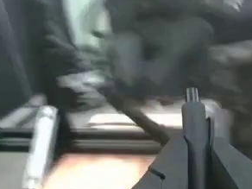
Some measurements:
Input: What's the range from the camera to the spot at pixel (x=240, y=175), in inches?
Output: Approximately 2.7 in.
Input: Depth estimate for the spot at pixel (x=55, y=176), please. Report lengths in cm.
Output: Its depth is about 54.2 cm.
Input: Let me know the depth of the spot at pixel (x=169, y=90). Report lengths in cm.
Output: Its depth is about 21.2 cm.
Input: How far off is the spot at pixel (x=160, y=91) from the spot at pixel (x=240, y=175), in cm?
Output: Straight line: 14.6 cm.
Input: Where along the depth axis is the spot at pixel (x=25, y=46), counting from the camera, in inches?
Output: Its depth is about 20.5 in.
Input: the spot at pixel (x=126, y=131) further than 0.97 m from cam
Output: No
